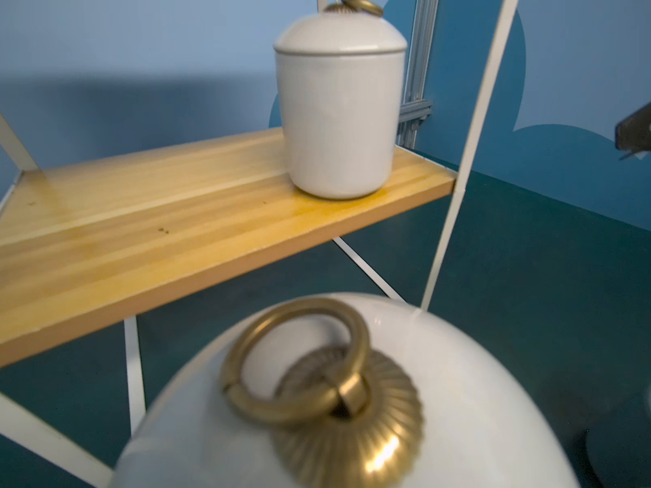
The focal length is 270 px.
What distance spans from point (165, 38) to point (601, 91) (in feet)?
2.26

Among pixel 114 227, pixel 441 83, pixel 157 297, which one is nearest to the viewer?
pixel 157 297

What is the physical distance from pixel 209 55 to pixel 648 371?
2.114 ft

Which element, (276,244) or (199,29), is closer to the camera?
(276,244)

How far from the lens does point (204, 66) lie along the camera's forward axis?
0.44 metres

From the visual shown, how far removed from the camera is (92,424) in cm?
22.6

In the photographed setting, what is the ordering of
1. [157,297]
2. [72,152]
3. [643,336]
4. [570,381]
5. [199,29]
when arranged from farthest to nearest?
[199,29], [72,152], [643,336], [570,381], [157,297]

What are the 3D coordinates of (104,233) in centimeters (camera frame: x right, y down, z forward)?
(-11.7, -0.5, 15.1)

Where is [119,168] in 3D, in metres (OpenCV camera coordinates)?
(-0.161, -0.055, 0.227)

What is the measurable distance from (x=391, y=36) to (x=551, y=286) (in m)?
0.34

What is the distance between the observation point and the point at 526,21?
1.644ft

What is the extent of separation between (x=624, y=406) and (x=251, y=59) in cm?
59.4

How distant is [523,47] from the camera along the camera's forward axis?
0.52m

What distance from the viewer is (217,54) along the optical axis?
442 mm

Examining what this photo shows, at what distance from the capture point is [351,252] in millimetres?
368

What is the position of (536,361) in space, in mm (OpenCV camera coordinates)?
(205, 107, 249)

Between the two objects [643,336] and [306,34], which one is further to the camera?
[643,336]

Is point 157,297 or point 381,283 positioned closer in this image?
point 157,297

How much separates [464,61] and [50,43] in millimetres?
693

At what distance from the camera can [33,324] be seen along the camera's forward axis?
106mm

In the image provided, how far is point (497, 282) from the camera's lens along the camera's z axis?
12.76 inches

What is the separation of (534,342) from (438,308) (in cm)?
9.7

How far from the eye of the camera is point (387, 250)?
0.37 m
